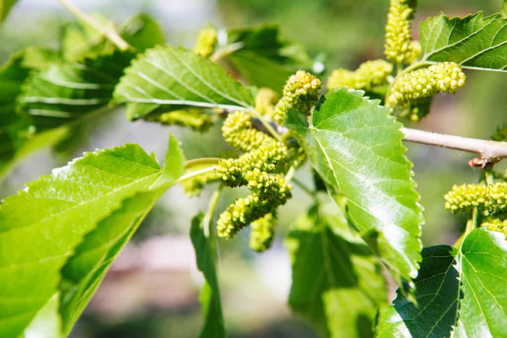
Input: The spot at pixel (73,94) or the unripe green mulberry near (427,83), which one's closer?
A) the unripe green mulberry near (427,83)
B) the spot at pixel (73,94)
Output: A)
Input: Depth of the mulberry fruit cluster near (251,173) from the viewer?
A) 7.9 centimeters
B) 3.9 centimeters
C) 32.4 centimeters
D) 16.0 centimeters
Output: D)
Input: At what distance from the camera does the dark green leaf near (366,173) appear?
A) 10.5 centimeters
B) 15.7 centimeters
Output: B)
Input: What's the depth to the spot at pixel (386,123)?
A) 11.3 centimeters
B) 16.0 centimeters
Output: B)
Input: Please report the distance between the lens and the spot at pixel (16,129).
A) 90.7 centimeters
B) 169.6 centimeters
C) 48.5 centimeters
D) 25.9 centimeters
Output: D)
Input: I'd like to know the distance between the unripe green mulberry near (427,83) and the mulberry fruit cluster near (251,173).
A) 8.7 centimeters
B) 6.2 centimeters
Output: B)
